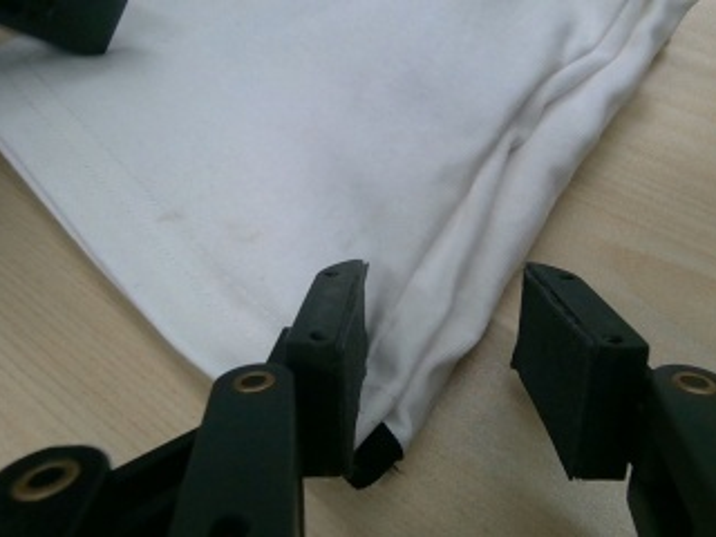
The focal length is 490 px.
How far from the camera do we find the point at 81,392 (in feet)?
0.427

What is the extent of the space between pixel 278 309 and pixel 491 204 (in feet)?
0.180

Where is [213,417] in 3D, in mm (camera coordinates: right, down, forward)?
(-18, 19, 62)

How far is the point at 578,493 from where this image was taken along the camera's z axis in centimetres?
10.0

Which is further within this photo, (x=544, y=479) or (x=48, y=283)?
(x=48, y=283)

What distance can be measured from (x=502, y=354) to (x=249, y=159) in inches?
3.46

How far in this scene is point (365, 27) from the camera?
0.159 meters

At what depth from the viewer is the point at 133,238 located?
13.7cm

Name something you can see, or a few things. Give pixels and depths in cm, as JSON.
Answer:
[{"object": "cloth", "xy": [450, 325], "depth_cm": 10.2}]

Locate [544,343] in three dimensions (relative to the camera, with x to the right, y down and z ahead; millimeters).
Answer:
(32, 13, 81)

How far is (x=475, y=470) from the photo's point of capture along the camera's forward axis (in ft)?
0.347

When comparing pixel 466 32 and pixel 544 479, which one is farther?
pixel 466 32

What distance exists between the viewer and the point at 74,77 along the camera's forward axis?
0.579ft

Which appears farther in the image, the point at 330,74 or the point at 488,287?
the point at 330,74

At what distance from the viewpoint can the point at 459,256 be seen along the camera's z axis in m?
0.104

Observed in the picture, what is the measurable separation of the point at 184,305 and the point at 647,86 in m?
0.152

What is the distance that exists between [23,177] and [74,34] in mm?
49

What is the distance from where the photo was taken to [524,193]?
11.3 centimetres
